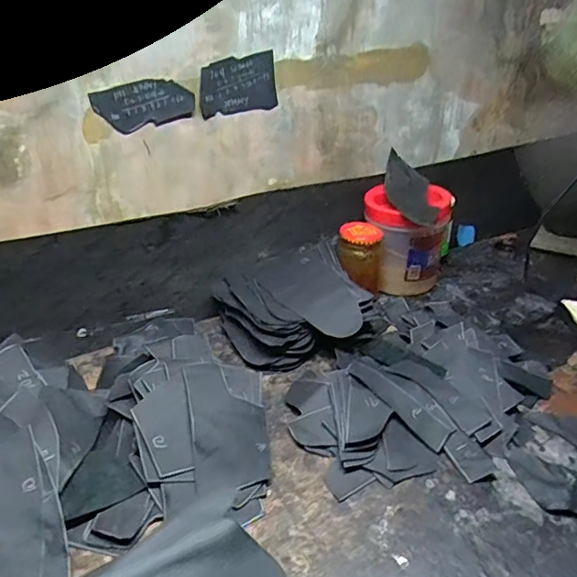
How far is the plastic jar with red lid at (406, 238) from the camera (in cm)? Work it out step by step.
Edge pixels: (383, 184), (383, 293)
Actual size ≈ 16.3 cm
Size in the image = 293 - 184 = 109 px
Focal length ≈ 520 px
Distance = focal length × actual size / size in the image = 520 × 16.3 / 109 = 77.8 cm
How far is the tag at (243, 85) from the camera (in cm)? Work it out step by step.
Edge pixels: (199, 90), (274, 79)
Actual size ≈ 9.8 cm
Size in the image = √((274 - 199)² + (90 - 79)²) = 76 px
Distance = focal length × actual size / size in the image = 520 × 9.8 / 76 = 67.1 cm
